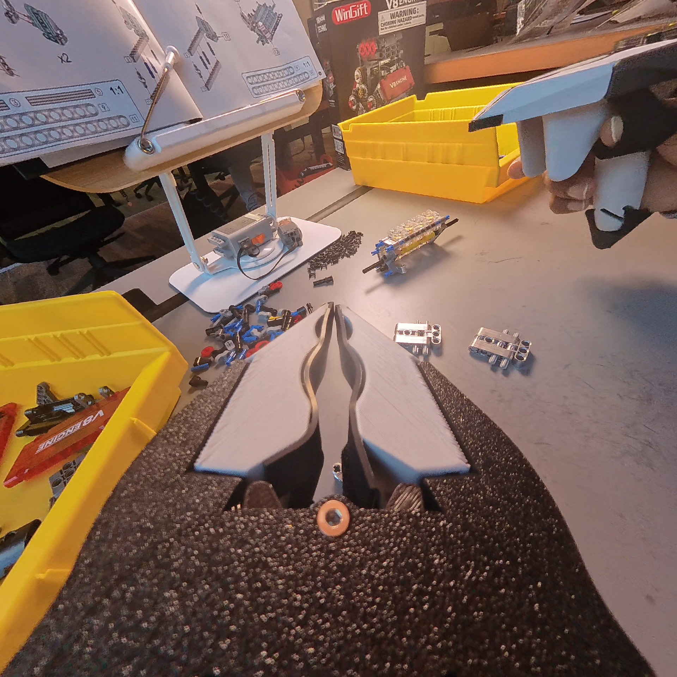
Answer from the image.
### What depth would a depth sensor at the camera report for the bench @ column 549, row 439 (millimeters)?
175

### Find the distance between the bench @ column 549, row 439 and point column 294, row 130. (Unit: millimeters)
2229

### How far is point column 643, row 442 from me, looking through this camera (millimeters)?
165

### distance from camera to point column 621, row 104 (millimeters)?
164

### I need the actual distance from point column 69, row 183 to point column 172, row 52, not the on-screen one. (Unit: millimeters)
140

